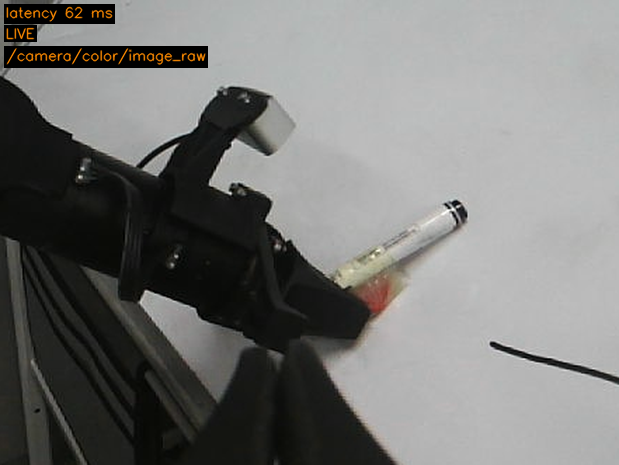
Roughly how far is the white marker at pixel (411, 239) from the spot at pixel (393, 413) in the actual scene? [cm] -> 10.1
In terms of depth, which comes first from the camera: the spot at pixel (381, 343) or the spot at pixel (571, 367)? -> spot at pixel (571, 367)
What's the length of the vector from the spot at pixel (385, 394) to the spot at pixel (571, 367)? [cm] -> 9.9
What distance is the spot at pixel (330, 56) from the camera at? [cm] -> 51.9
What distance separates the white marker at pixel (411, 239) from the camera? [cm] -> 41.2
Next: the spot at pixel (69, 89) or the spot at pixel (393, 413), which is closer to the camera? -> spot at pixel (393, 413)
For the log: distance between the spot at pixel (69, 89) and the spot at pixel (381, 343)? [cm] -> 50.6
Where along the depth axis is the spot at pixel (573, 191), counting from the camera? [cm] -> 37.1
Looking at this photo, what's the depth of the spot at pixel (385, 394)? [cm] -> 38.5
